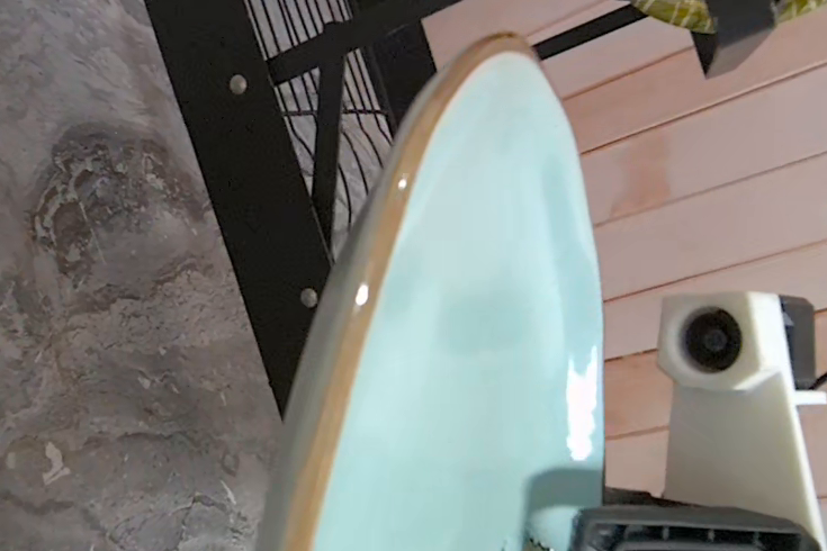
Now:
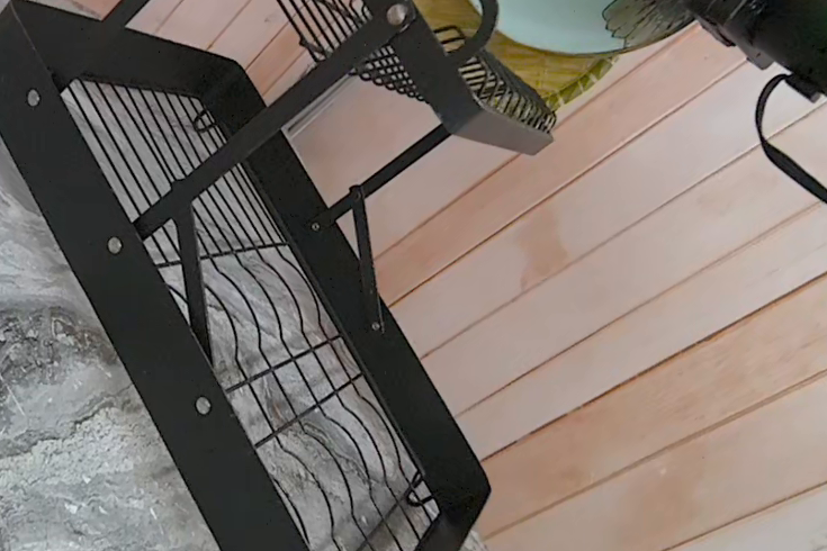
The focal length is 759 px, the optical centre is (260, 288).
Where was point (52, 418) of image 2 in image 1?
[133, 274]
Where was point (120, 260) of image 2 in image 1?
[244, 103]
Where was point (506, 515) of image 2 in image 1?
hidden
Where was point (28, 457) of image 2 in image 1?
[106, 316]
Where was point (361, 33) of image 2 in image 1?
out of view
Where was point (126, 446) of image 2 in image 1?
[204, 318]
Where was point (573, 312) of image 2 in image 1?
[659, 253]
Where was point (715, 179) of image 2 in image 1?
out of view
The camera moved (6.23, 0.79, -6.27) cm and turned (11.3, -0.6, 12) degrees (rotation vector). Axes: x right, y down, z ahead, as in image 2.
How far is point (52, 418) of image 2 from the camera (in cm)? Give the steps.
Same point in image 1: (133, 274)
Lens distortion: small
With the camera's turn undone = (133, 274) rotated by (-11.3, 0.6, -12) degrees = (154, 451)
Disparity in x = 154 - 52 = 102 px
Pixels from centre = 154 - 260 = -106 px
Depth = (focal length * move right - pixels from centre * move ahead) / disparity = (759 * 6.23 - (-106) * (-6.27)) / 102 = (4728.57 - 664.62) / 102 = 4063.95 / 102 = 39.8 cm
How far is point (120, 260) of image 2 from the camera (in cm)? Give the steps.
Same point in image 1: (244, 103)
Lens distortion: small, but non-square pixels can throw off triangulation
Depth by eye: about 41.2 cm
